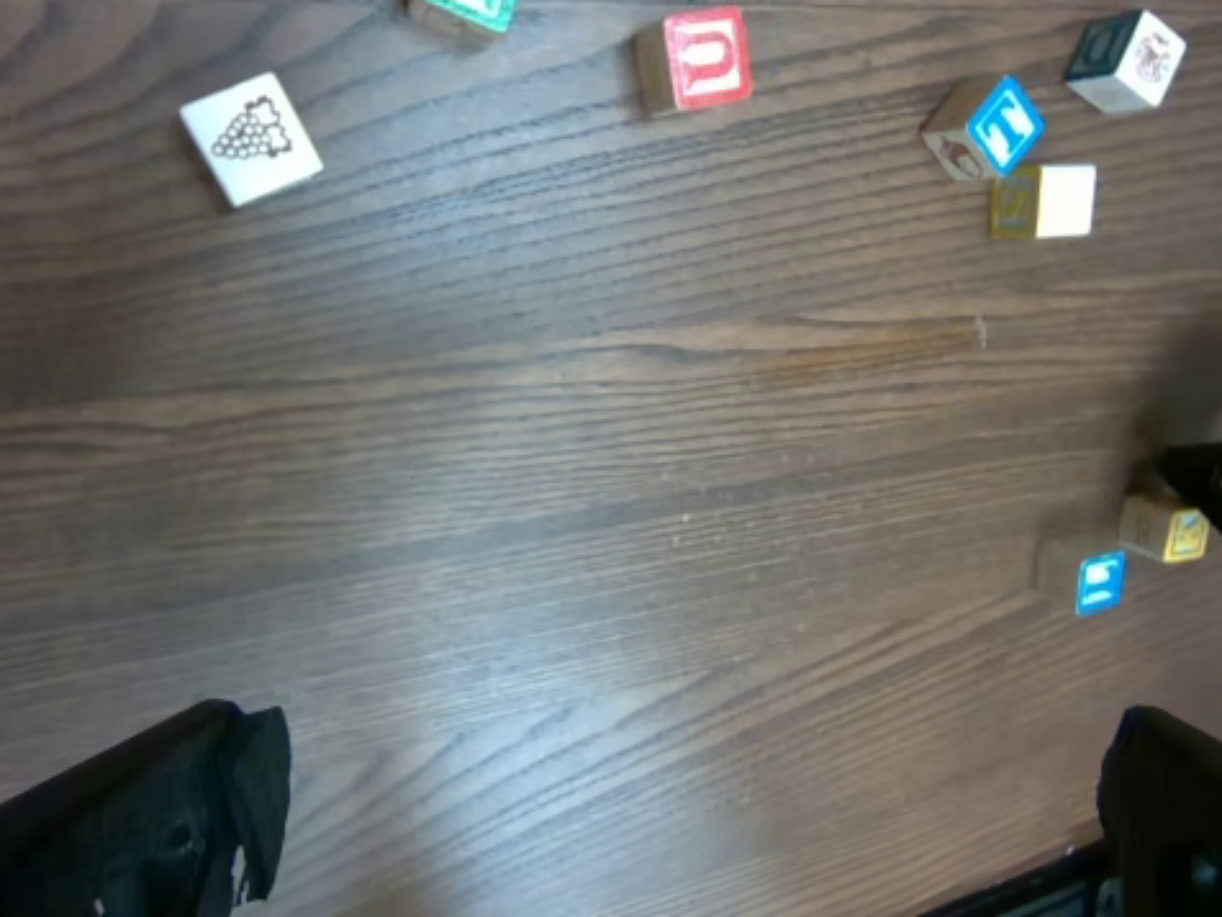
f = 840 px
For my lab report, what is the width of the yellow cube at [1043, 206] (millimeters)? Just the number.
30
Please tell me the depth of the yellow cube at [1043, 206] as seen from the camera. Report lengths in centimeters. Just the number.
35.8
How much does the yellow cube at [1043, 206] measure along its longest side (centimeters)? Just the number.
4.2
